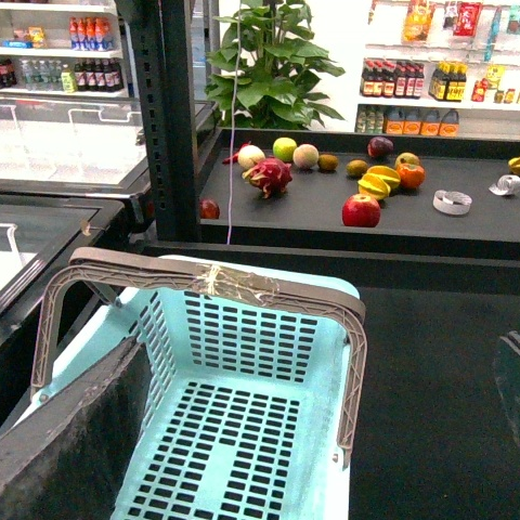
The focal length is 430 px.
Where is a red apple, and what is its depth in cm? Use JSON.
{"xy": [360, 208], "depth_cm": 105.6}
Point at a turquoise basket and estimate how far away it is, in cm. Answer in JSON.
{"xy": [247, 436], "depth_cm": 57.7}
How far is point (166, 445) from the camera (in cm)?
55.8
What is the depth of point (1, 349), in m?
0.507
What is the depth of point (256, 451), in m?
0.557
